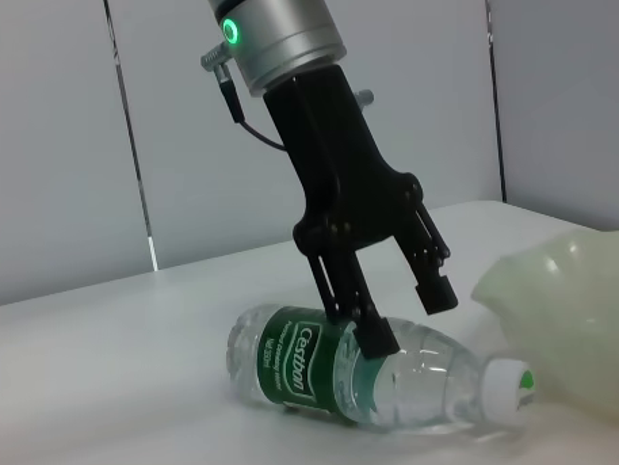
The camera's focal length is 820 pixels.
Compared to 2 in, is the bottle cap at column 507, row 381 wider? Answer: no
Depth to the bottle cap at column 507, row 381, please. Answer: 41.2 cm
